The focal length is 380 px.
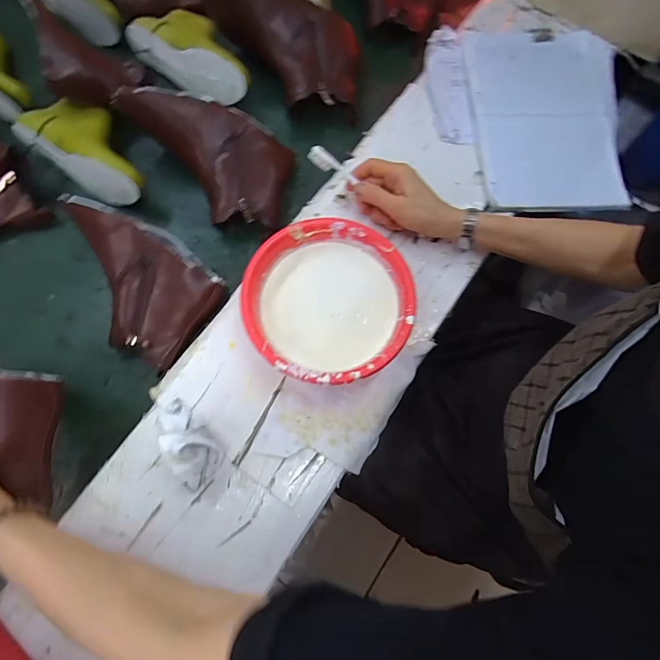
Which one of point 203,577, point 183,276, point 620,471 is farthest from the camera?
point 183,276

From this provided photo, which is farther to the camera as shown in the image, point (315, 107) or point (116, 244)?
point (315, 107)

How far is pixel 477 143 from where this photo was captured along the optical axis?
0.573 meters

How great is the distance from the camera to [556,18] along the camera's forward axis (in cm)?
62.4

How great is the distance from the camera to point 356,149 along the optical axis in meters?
0.567

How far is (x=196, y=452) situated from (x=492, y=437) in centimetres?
35.8

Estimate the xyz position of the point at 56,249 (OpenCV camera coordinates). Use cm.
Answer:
(-39.4, -11.6, 55.0)

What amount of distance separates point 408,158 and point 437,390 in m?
0.339

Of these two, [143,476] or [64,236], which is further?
[64,236]

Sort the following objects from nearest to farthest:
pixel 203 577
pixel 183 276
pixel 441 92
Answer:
pixel 203 577
pixel 183 276
pixel 441 92

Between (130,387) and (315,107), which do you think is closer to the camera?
(130,387)

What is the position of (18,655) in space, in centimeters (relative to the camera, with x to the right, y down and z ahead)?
(-30.9, 32.3, 37.9)

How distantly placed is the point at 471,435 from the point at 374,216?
0.315 meters

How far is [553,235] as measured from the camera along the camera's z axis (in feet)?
1.481

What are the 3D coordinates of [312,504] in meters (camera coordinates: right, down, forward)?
(-0.020, 0.200, 0.438)

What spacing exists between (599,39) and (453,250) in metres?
0.458

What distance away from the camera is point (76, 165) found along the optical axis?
0.534m

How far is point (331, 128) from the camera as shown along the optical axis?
60.0cm

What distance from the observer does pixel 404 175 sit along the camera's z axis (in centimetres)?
48.0

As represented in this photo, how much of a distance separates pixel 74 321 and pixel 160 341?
0.506 feet

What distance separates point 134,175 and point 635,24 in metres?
0.770

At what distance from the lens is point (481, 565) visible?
1.569 feet

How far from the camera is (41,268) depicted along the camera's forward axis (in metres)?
0.544
